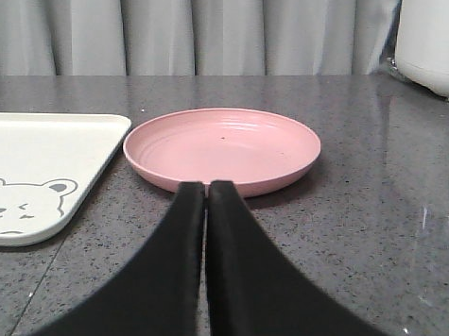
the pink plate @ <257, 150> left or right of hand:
right
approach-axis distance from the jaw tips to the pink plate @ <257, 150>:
351 mm
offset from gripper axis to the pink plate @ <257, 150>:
right by 58 mm, then down by 163 mm
